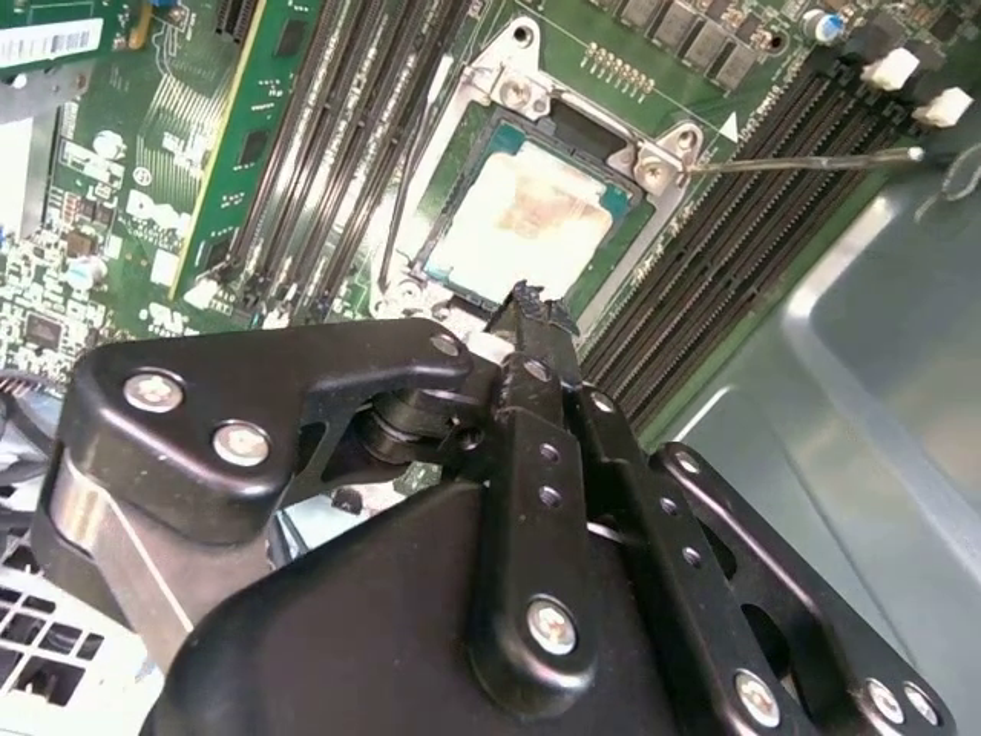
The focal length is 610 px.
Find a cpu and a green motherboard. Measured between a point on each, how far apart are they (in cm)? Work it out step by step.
Cpu: at (529, 215), depth ≈ 18.2 cm
Green motherboard: at (155, 146), depth ≈ 17.8 cm
Difference in the image plane ≈ 11.2 cm
Depth difference = 18.2 − 17.8 = 0.4 cm
Total distance = √(difference in the image plane² + depth difference²) = √(11.2² + 0.4²) = 11.2 cm
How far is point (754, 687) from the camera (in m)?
0.07
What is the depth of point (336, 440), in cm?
10.1
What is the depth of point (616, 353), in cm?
21.9
